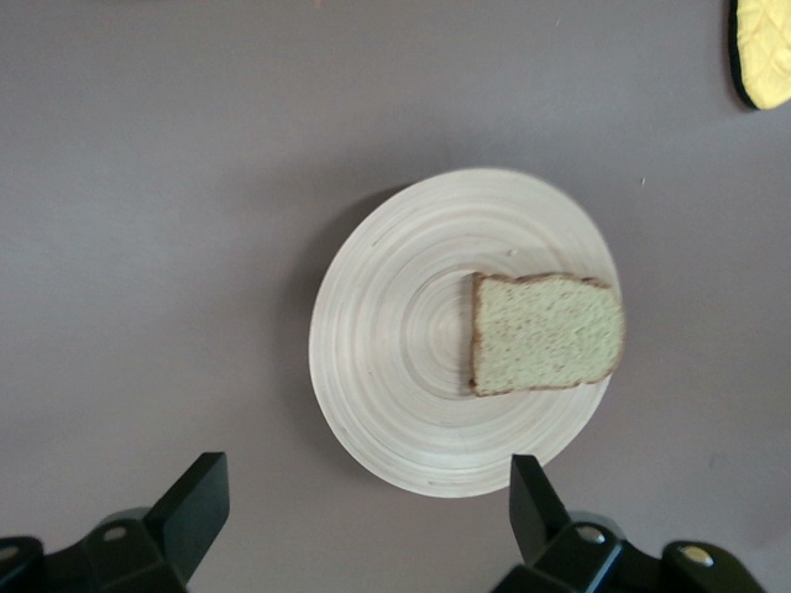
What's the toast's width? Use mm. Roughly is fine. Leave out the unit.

147

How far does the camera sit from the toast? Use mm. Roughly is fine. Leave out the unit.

444

